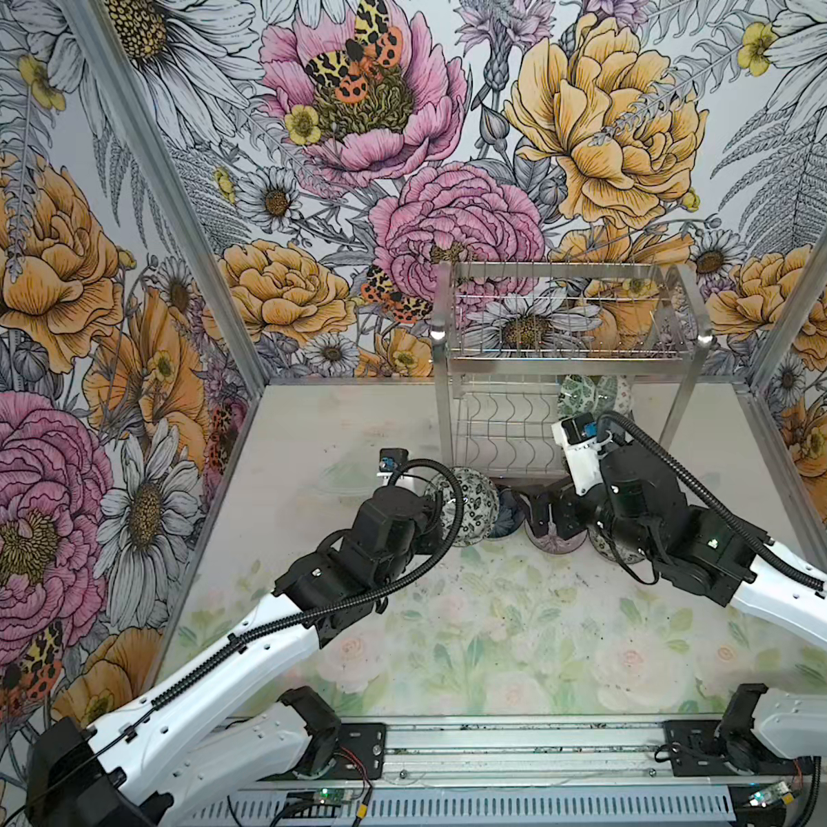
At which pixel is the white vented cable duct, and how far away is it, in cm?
(679, 805), 71.9 cm
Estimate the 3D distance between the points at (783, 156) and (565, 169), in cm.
37.0
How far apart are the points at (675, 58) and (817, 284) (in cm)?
52.9
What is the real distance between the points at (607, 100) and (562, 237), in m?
0.236
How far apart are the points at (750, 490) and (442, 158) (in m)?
0.856
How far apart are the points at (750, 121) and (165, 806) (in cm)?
115.6
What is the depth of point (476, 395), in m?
1.149
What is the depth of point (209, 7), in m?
0.726
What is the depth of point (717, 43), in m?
0.775
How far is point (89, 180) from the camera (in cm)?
75.1
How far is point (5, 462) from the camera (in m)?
0.607
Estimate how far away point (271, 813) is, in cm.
70.7
